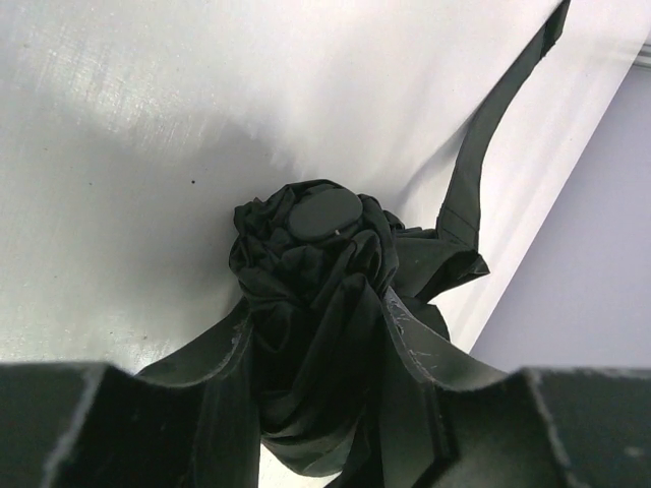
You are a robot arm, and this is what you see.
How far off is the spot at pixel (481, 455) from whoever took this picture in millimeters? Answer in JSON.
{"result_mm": 48}
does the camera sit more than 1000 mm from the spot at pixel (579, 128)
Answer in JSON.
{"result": false}
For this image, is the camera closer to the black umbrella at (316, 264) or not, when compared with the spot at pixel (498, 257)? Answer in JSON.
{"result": true}
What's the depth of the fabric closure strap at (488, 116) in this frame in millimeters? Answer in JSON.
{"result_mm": 249}
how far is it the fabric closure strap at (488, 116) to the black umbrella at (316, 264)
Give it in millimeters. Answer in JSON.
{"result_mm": 187}
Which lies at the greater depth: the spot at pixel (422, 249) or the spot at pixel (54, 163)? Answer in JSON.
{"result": "spot at pixel (422, 249)"}
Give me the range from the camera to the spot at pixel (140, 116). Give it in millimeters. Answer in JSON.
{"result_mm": 92}
